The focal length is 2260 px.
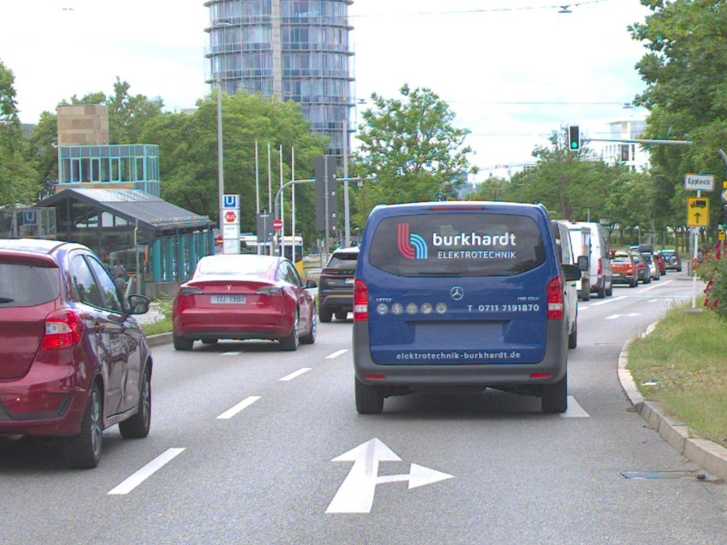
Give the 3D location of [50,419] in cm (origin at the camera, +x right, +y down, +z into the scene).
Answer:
(-194, 90, 1410)

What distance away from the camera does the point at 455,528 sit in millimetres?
11956

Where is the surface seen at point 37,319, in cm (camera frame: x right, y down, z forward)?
(-203, 30, 1419)

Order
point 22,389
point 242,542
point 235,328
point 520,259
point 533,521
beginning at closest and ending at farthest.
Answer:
1. point 242,542
2. point 533,521
3. point 22,389
4. point 520,259
5. point 235,328

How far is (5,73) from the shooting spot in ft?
262

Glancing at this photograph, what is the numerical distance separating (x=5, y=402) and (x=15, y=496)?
29.2 inches

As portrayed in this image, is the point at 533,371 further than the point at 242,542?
Yes

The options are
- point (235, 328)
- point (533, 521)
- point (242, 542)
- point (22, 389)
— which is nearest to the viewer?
point (242, 542)

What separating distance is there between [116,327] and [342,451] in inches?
90.3

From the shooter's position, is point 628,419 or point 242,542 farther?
point 628,419

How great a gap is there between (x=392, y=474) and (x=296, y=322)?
1803 centimetres

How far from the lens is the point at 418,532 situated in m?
11.7

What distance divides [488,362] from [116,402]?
4.71 meters

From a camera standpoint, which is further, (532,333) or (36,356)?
(532,333)

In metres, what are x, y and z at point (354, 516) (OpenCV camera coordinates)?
(-0.05, 1.33, 12.42)

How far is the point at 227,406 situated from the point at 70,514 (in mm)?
8388

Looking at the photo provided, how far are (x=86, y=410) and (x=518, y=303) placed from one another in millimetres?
5587

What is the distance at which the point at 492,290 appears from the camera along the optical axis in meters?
18.9

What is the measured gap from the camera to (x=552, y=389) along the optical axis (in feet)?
64.7

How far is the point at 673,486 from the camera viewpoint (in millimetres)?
13727

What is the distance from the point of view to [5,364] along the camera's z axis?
46.4 ft

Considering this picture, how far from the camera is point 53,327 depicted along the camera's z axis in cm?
1418

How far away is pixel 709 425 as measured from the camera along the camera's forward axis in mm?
16370
